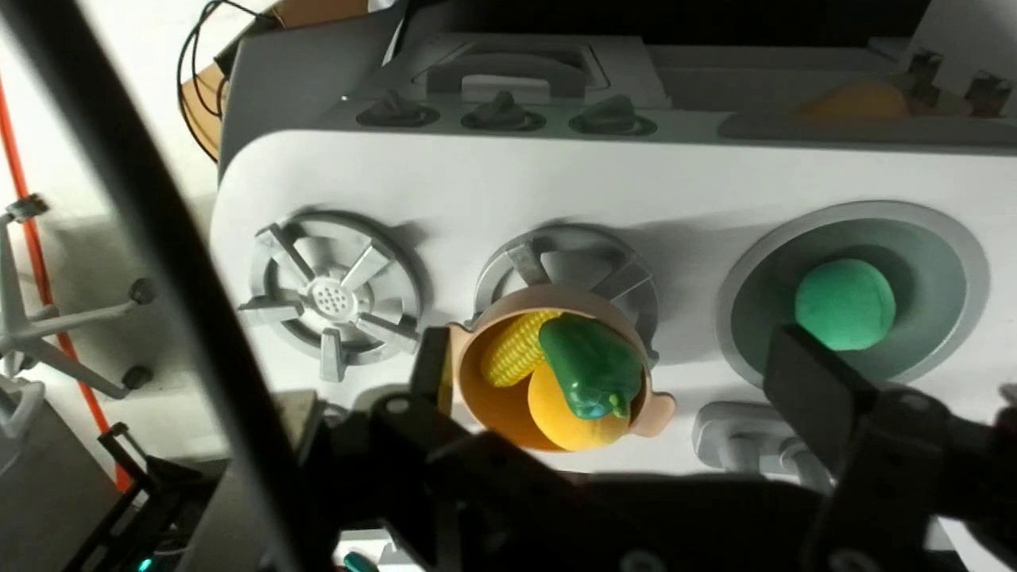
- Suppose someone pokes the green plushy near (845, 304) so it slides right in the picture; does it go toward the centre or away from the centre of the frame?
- away from the centre
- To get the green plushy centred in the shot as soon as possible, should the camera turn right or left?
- right
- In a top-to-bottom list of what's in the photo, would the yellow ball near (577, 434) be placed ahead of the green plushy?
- no
